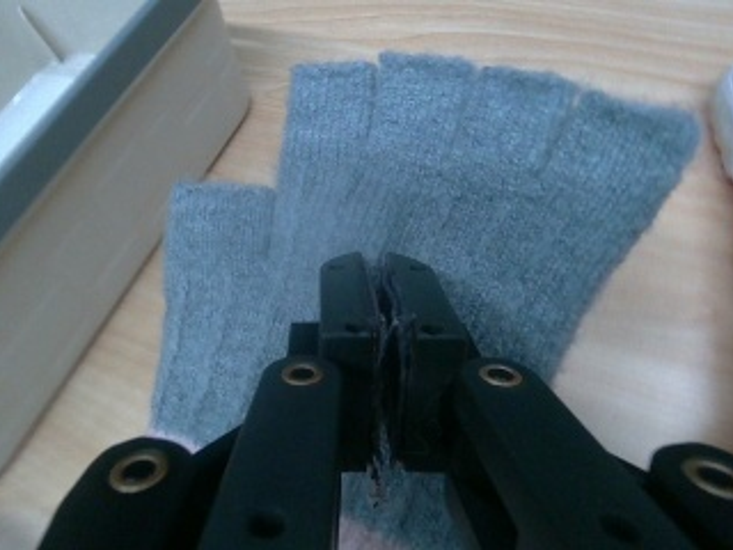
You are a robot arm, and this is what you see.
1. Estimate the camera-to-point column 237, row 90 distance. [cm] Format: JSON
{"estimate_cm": 25.3}
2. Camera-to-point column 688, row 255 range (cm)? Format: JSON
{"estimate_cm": 20.0}
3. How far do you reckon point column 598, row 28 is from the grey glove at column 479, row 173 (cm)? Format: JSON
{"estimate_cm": 21.3}
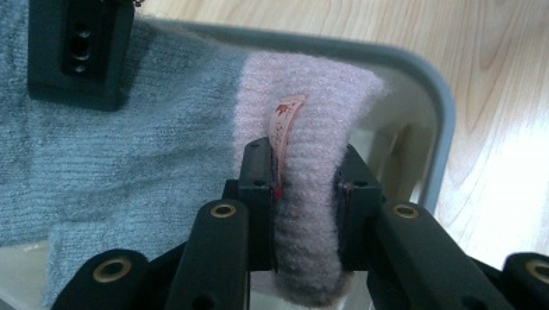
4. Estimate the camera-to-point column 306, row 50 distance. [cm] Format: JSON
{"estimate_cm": 16.9}
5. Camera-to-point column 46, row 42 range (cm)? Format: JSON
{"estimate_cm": 8.5}
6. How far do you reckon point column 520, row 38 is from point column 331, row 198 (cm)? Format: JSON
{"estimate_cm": 22.7}
